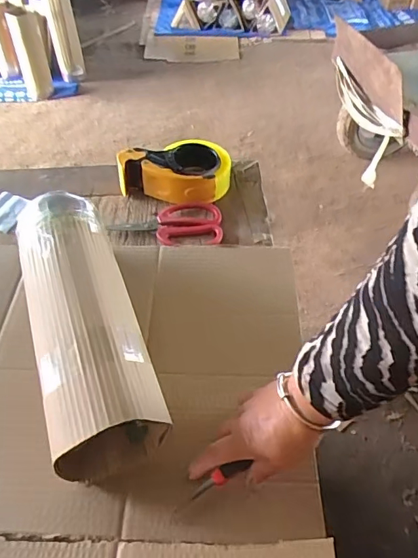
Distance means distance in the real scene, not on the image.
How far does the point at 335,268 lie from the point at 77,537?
48.89 inches

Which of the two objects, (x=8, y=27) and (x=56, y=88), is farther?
(x=56, y=88)

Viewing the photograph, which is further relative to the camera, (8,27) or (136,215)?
(8,27)

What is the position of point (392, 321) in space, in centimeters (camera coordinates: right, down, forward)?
(13.0, 3.0, 33.7)

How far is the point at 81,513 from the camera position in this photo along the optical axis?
0.453 m

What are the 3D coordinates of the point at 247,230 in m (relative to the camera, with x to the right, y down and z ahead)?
(0.059, -0.073, 0.719)

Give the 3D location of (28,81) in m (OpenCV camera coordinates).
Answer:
(-0.755, -0.826, 1.966)

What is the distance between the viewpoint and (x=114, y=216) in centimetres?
74.7

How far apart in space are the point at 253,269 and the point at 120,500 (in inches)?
13.76

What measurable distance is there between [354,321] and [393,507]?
2.914 feet

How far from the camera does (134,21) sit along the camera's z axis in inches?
98.55

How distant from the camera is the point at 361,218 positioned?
1.763 m

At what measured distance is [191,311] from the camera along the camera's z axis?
644 mm

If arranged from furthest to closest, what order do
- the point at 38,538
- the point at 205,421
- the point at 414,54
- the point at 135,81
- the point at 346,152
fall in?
the point at 135,81 > the point at 346,152 > the point at 414,54 > the point at 205,421 > the point at 38,538

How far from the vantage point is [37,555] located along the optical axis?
43.1 cm

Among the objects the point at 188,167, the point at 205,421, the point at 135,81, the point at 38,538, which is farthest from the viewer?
the point at 135,81

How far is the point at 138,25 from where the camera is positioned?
2497 millimetres

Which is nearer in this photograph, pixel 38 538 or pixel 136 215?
pixel 38 538

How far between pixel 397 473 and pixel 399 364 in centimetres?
90.9

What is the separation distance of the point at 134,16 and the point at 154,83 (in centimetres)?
57.6

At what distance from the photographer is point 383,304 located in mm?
339

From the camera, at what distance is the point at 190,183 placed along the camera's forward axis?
0.719 meters

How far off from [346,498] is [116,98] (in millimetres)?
1839
